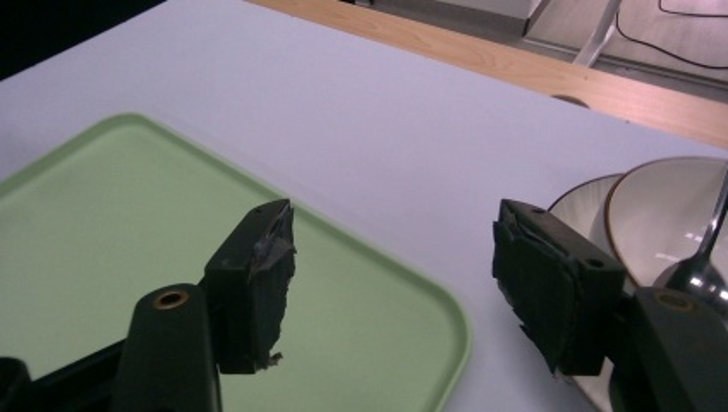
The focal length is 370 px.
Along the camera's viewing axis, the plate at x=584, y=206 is 24.1 cm out.
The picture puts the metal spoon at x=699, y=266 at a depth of 18.7 cm.
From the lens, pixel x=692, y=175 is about 19.8 cm away.
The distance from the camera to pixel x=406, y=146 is 32.1 cm.
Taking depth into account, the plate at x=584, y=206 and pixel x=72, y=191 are 39.7 cm apart.
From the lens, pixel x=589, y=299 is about 6.9 cm away.
